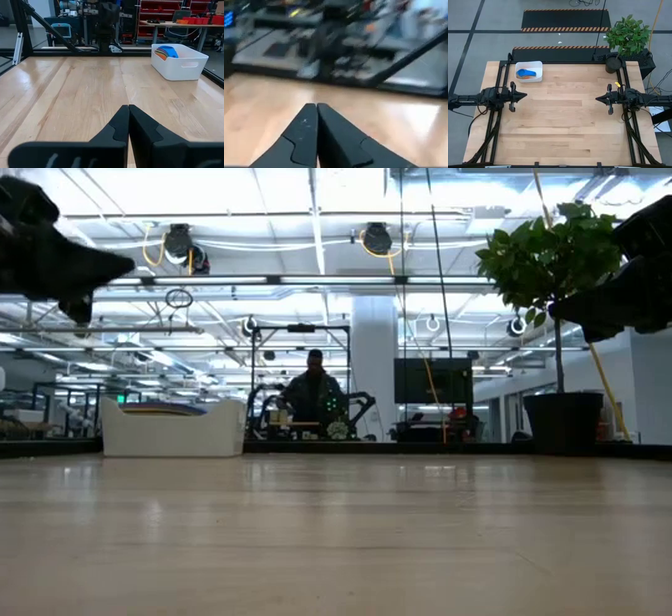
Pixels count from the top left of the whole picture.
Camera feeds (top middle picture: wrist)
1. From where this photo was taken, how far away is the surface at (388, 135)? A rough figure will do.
Approx. 54 centimeters.
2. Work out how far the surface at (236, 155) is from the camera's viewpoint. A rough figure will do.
Approx. 38 centimeters.
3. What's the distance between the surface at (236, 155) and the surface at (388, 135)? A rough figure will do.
Approx. 30 centimeters.
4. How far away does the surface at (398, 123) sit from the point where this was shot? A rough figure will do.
Approx. 60 centimeters.
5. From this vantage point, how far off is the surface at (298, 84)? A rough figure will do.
Approx. 74 centimeters.
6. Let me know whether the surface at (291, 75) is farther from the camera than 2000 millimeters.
No.
